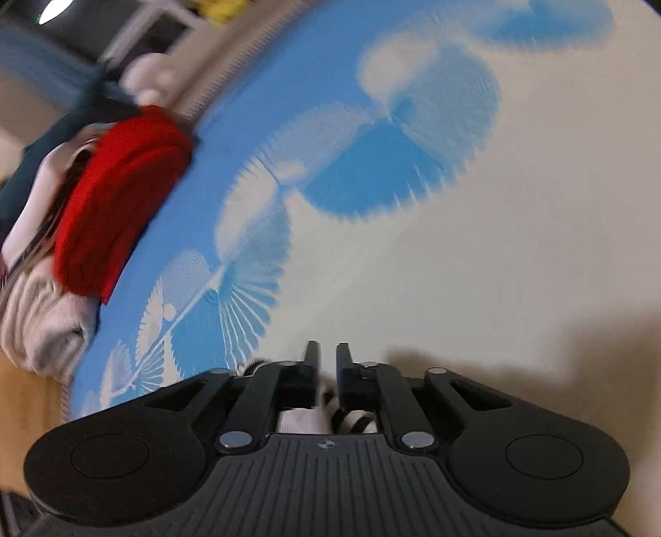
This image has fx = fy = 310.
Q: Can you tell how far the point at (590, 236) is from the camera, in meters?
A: 0.160 meters
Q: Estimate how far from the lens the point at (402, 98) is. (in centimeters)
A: 33.1 centimeters
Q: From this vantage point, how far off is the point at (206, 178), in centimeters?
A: 60.9 centimeters
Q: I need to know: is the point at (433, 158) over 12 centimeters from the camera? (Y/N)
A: Y
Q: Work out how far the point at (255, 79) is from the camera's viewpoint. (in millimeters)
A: 715 millimeters
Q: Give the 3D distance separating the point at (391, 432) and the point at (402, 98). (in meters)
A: 0.381 meters
